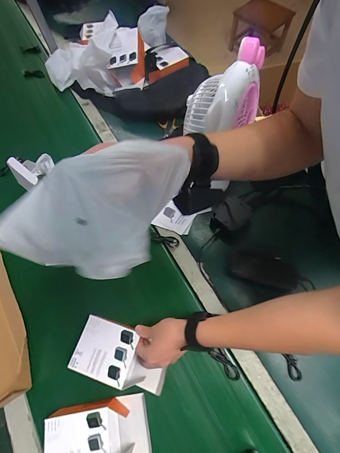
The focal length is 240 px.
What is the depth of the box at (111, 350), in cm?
46.8
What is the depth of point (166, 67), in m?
0.743
